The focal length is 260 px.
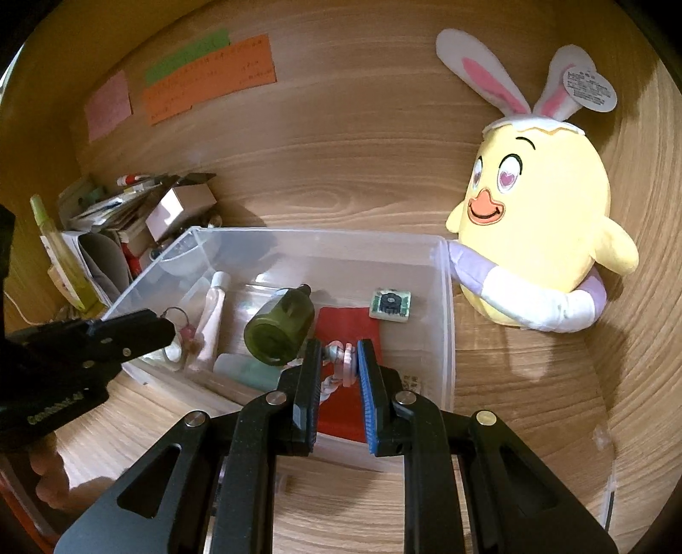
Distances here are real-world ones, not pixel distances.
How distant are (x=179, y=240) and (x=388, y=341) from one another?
0.750 ft

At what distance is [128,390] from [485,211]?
0.359m

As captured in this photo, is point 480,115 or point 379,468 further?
point 480,115

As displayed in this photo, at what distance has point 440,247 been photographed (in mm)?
188

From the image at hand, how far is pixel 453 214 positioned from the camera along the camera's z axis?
0.882 ft

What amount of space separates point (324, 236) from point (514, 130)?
17.7 cm

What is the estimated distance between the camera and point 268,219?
33.2 cm

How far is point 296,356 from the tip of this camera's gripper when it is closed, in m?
0.059

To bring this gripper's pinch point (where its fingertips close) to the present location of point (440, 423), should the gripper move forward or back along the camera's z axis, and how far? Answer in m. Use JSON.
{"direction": "back", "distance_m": 0.067}

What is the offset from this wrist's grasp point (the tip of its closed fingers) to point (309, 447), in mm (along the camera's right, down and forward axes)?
(-8, 9, -66)

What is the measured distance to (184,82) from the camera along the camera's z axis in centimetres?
21.3

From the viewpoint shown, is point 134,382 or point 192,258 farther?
point 192,258

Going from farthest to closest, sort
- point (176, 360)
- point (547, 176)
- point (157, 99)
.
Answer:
point (157, 99)
point (176, 360)
point (547, 176)

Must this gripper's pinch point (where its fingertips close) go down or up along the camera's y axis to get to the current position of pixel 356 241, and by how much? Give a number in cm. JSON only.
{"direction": "up", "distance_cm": 7.1}

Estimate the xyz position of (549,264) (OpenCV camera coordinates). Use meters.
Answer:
(0.135, -0.012, 0.126)

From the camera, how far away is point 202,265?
0.276 m

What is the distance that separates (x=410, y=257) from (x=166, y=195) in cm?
27.7

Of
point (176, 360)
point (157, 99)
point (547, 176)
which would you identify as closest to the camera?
point (547, 176)

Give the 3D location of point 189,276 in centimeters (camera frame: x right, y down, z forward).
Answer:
(-16.0, -0.8, 25.7)

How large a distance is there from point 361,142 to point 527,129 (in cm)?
17.0

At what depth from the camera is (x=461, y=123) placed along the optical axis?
211mm

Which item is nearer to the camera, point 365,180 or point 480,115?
point 480,115

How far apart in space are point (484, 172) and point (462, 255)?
0.234ft

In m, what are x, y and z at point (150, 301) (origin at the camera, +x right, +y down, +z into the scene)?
(-0.176, 0.017, 0.205)

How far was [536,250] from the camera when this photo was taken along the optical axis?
13.0 cm

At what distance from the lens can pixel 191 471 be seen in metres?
0.043

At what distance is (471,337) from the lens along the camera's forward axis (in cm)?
20.3
